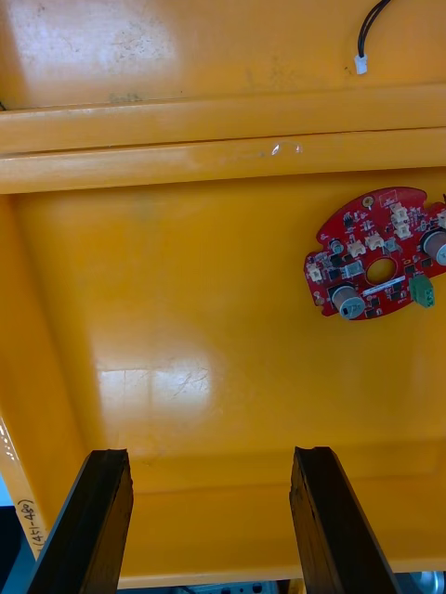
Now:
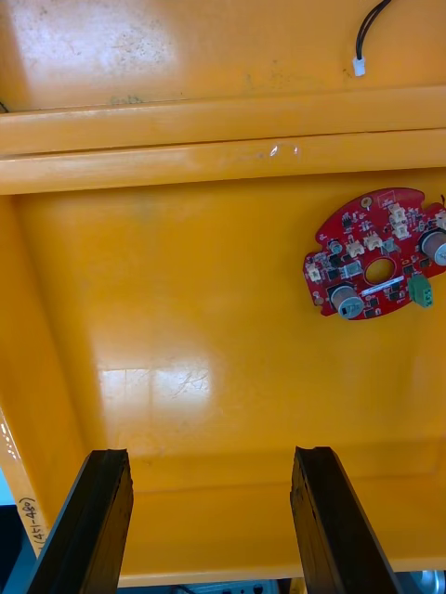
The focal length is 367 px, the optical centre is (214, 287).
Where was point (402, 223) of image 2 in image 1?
[404, 222]
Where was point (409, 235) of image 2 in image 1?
[411, 234]
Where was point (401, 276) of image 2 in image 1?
[403, 275]
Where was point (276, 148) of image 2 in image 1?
[277, 146]
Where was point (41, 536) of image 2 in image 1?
[40, 538]
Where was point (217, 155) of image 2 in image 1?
[218, 154]
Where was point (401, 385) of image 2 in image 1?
[402, 386]
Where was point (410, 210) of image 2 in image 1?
[412, 209]
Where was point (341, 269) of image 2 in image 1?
[342, 269]
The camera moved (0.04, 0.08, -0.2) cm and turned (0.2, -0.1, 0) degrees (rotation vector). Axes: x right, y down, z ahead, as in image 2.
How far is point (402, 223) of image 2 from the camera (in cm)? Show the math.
Match in image 1: (404, 222)
Lens distortion: small
With the camera's turn undone = (404, 222) rotated by (-0.2, 0.1, 0) degrees = (405, 223)
Shift in x = 405 - 402 = 3 px, too small to triangulate
Depth ≈ 21.2 cm
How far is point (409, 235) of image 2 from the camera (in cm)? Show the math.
Match in image 1: (411, 234)
Lens distortion: small
With the camera's turn undone = (411, 234) rotated by (-0.2, 0.1, 0) degrees = (412, 235)
Shift in x = 412 - 409 = 3 px, too small to triangulate
Depth ≈ 21.7 cm
